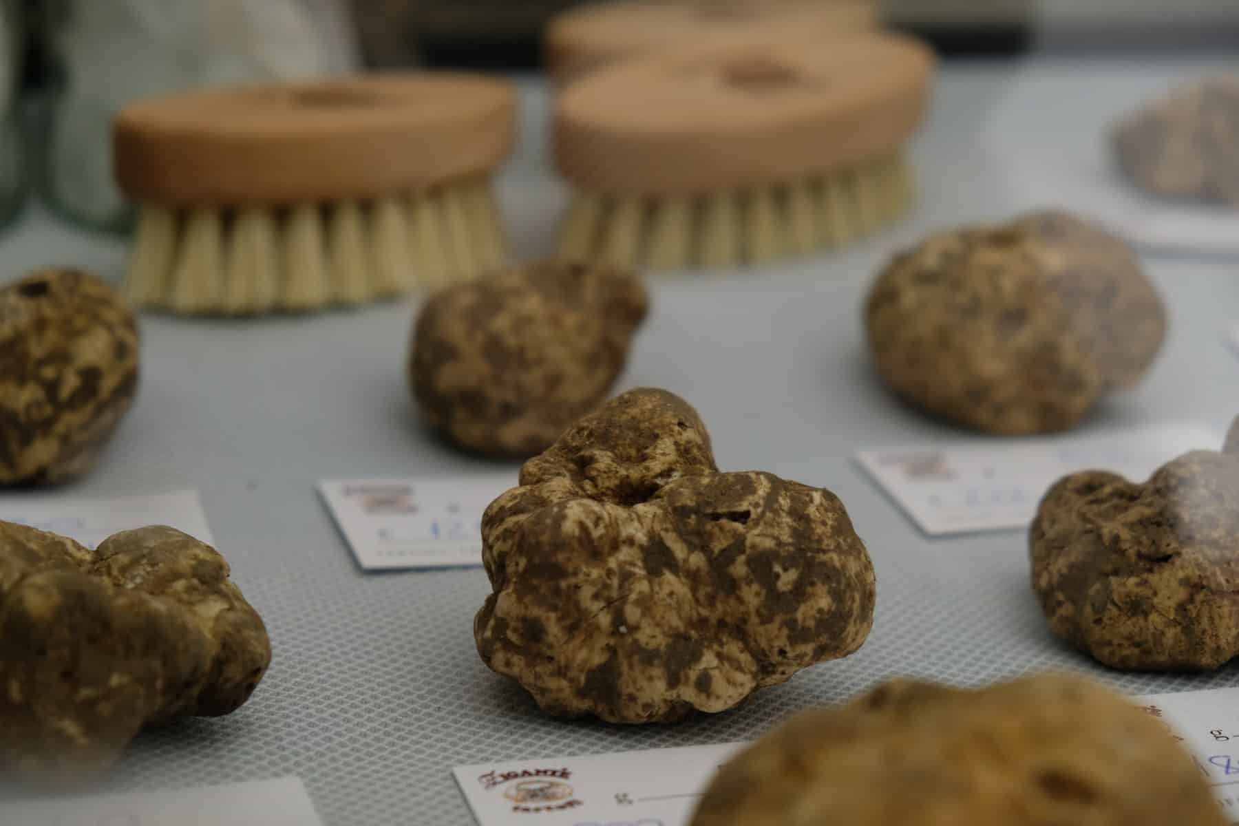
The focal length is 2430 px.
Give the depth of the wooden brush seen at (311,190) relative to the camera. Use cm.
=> Approx. 60.4 cm.
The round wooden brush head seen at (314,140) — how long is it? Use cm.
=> Approx. 9.9 cm.
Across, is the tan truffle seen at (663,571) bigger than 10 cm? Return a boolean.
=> False
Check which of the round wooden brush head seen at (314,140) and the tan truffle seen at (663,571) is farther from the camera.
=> The round wooden brush head.
